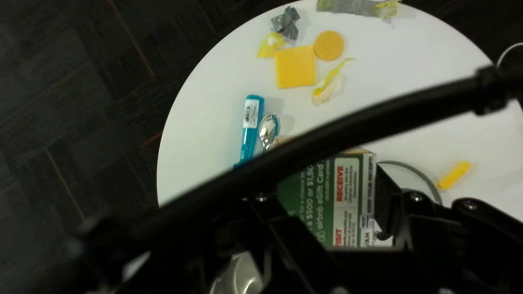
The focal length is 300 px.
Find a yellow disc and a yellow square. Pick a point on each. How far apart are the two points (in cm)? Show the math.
Yellow disc: at (329, 40), depth ~ 48.5 cm
Yellow square: at (295, 58), depth ~ 49.4 cm
Difference across the image ~ 6.1 cm
Depth difference = 49.4 - 48.5 = 0.9 cm
Total distance = sqrt(difference across the image**2 + depth difference**2) = sqrt(6.1**2 + 0.9**2) = 6.2 cm
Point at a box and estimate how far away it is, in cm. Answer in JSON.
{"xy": [325, 194], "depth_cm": 14.9}
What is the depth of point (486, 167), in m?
0.459
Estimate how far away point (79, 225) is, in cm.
138.2
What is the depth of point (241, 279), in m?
0.503
